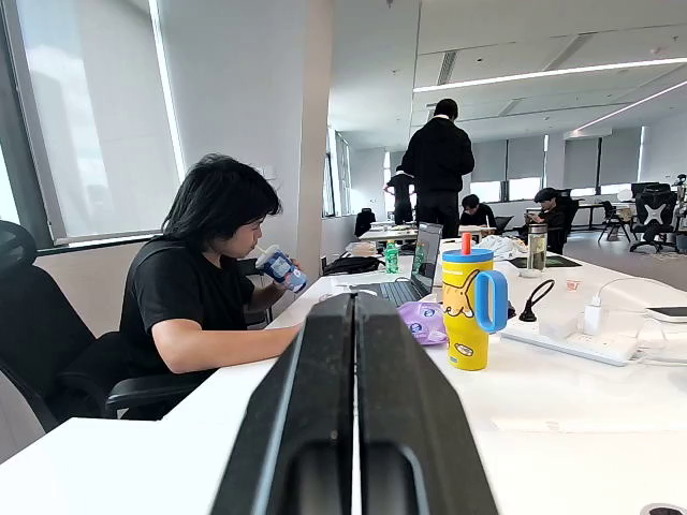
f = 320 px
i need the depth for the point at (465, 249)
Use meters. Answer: 0.544 m
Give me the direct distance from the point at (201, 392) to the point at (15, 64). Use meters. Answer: 1.859 m
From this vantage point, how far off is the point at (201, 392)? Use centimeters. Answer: 55.7 cm
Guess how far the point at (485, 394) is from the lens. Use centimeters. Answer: 49.6 cm
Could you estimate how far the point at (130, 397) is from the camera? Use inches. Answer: 26.4 in
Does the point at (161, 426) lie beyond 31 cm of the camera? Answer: yes
